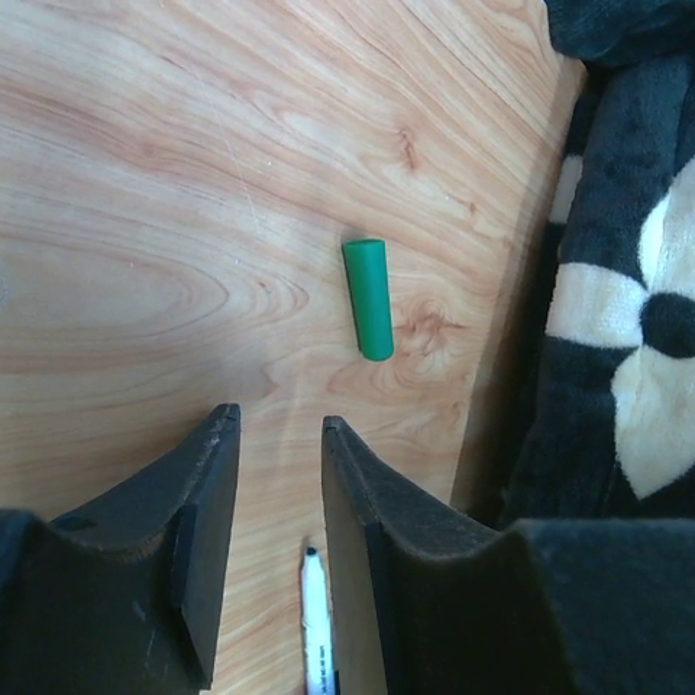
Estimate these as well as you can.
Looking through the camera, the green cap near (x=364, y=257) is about 6.7 inches away.
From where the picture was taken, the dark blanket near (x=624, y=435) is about 9.7 inches away.
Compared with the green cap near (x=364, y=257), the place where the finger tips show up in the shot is lower.
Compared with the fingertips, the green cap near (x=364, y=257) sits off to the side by 1.0 inches to the right.
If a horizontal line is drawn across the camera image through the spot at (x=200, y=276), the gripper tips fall below it.
